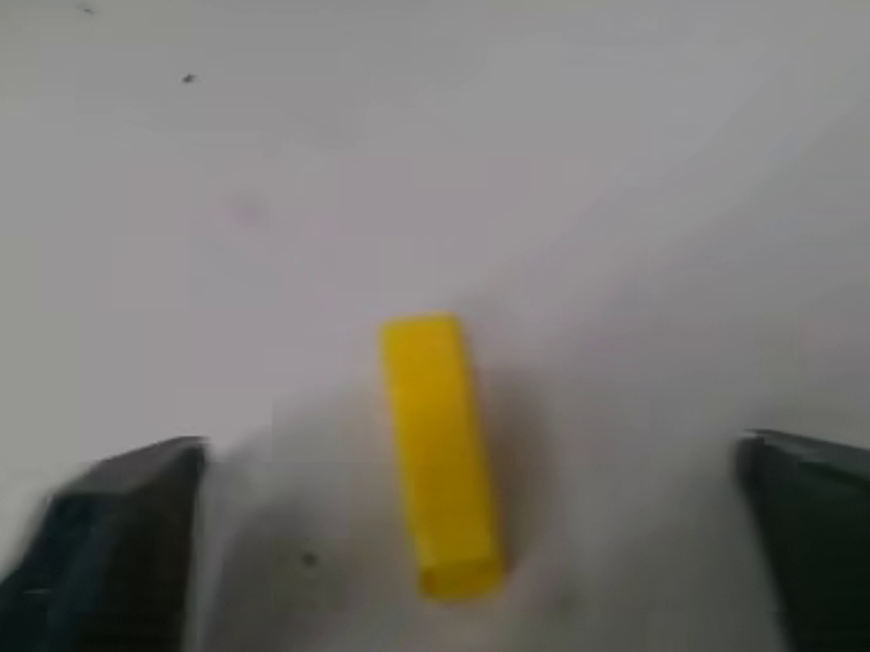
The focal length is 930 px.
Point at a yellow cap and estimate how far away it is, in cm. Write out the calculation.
Position in the image: (427, 376)
Endpoints: (416, 318), (466, 595)
Apparent size = √((466 - 416)² + (595 - 318)²) = 281 px
Physical size ≈ 3.3 cm
Distance = focal length · physical size / apparent size = 930 · 3.3 / 281 = 10.9 cm
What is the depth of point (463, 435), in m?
0.104
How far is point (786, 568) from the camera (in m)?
0.086
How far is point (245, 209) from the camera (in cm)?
14.2
